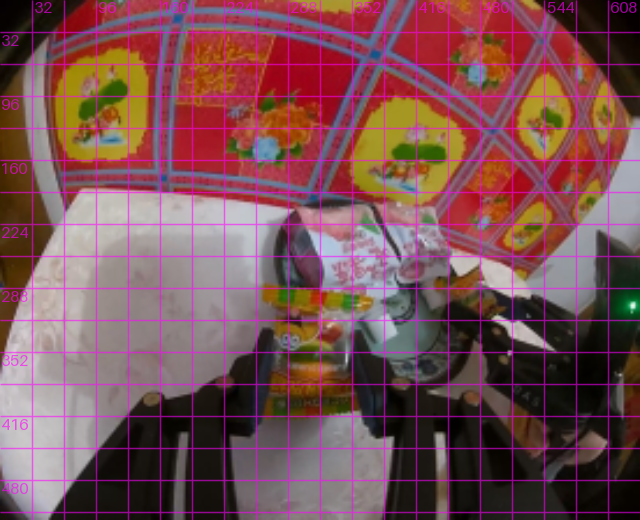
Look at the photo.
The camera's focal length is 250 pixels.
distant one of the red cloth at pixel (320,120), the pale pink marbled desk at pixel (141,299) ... the red cloth
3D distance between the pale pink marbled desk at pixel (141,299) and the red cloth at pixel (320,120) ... 0.181 meters
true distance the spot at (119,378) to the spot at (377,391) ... 0.122 meters
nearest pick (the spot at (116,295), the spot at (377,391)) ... the spot at (377,391)
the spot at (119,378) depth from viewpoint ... 0.089 meters
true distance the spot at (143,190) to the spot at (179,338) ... 0.164 meters
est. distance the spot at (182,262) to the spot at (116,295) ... 0.051 meters
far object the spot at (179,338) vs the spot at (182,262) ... the spot at (182,262)
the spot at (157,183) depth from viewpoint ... 0.187 meters
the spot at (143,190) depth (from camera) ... 0.188 meters
